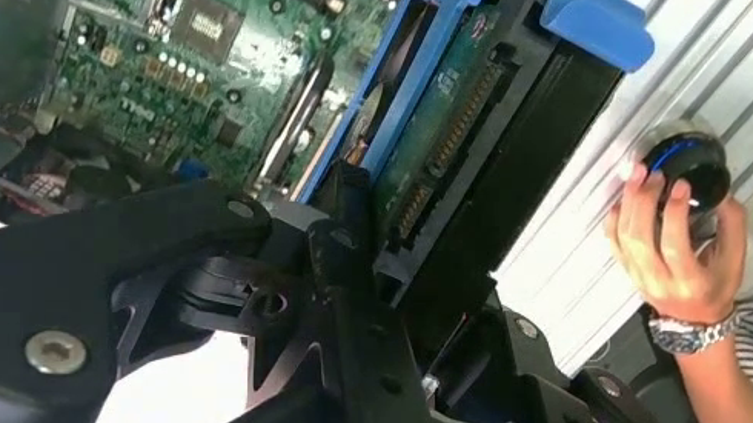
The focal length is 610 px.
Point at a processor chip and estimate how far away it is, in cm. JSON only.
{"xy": [208, 25], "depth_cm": 43.3}
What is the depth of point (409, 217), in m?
0.123
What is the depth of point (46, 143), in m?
0.401
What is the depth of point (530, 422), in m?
0.093
